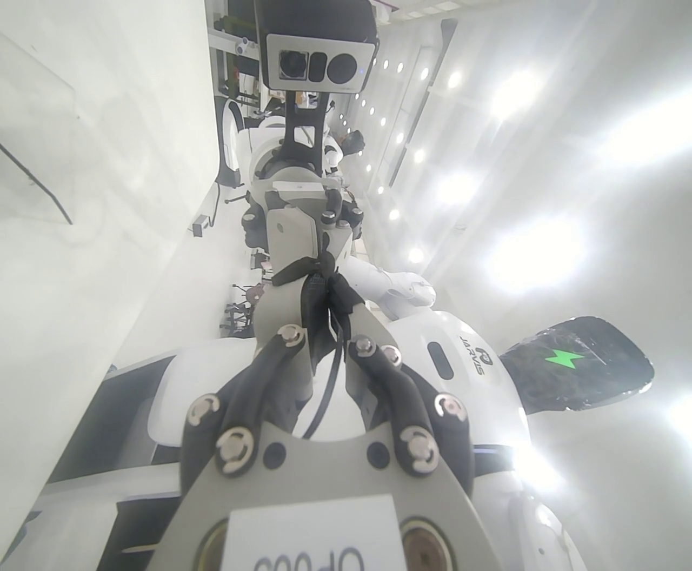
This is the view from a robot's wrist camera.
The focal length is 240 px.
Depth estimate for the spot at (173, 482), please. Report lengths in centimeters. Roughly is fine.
33
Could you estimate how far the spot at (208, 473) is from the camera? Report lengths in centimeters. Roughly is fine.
5
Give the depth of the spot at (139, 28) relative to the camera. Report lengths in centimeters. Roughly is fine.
29
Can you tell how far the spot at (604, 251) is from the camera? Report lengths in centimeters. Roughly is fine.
290
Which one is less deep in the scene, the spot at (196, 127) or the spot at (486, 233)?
spot at (196, 127)
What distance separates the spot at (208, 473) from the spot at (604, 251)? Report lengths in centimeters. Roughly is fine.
438
